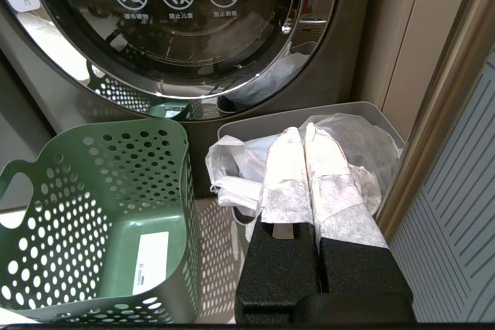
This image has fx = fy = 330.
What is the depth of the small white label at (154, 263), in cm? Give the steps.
Real size ~ 7.5 cm
Endpoints: (136, 261), (166, 265)
Size in the image = sqrt((166 - 136)**2 + (265 - 261)**2) = 30 px
Depth = focal length * real size / size in the image = 330 * 7.5 / 30 = 82.5 cm
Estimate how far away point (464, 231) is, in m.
0.33
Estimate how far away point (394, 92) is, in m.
0.69
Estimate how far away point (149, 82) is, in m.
0.62
